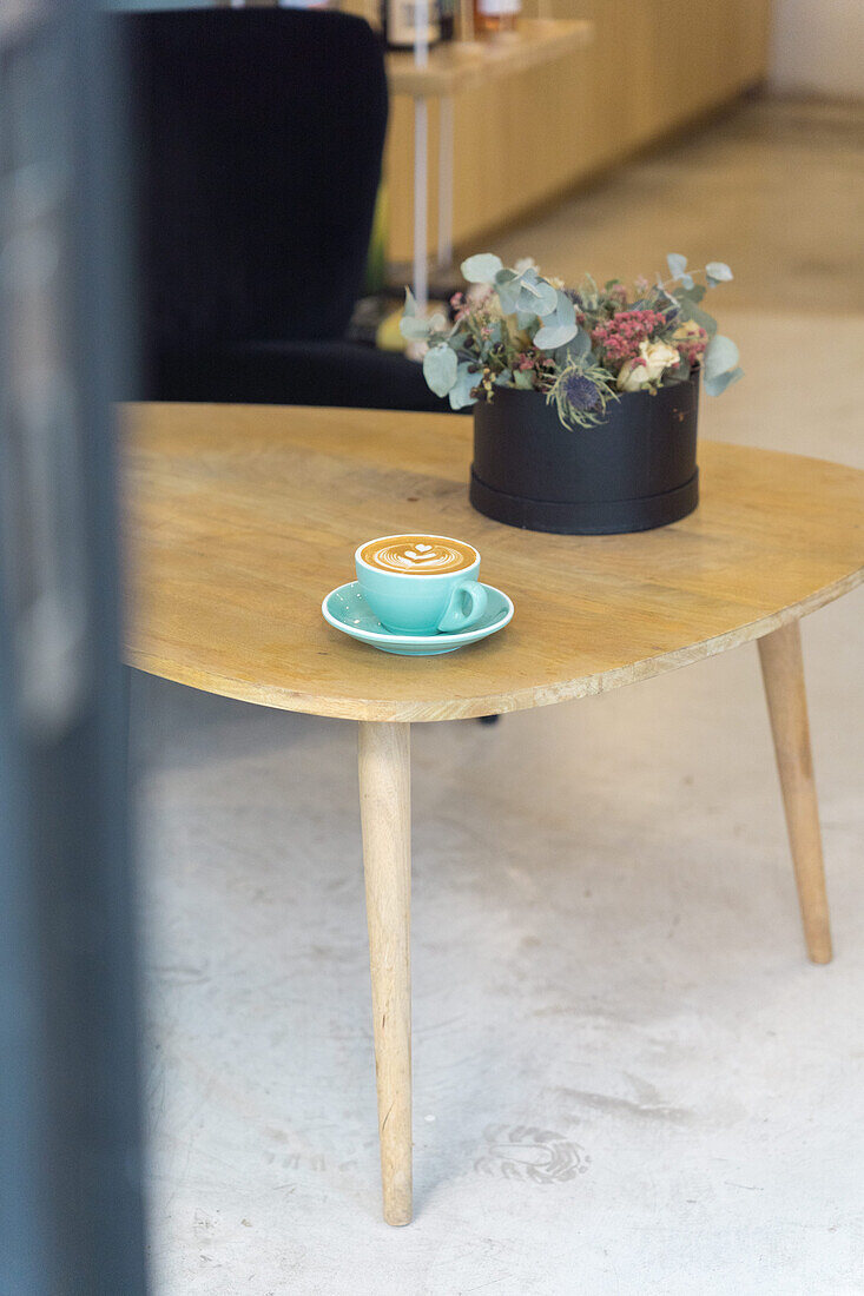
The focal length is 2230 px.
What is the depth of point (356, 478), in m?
2.036
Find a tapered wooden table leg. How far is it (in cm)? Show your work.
Pixel: (390, 946)
Endpoints: (383, 725), (398, 1222)
Size in pixels = √((398 - 383)² + (1222 - 725)²) = 497 px
Physical size ≈ 37.9 cm
Distance = focal length × physical size / size in pixels = 2230 × 37.9 / 497 = 170.1 cm
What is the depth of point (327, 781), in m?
2.391
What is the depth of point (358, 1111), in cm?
187.4
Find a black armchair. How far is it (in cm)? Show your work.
Pixel: (259, 207)
Endpoints: (241, 13), (279, 402)
Size in pixels = √((279 - 241)² + (402 - 13)²) = 391 px
Physical size ≈ 47.2 cm
Distance = focal length × physical size / size in pixels = 2230 × 47.2 / 391 = 269.2 cm
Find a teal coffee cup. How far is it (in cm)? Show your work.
Pixel: (421, 583)
Endpoints: (356, 564), (486, 601)
Size in pixels = √((486 - 356)² + (601 - 564)²) = 135 px
Physical size ≈ 10.0 cm
Distance = focal length × physical size / size in pixels = 2230 × 10.0 / 135 = 165.2 cm
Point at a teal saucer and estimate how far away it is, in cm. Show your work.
Pixel: (409, 646)
Endpoints: (324, 620), (502, 629)
Size in pixels = √((502 - 324)² + (629 - 620)²) = 178 px
Physical size ≈ 13.4 cm
Distance = focal length × physical size / size in pixels = 2230 × 13.4 / 178 = 167.9 cm
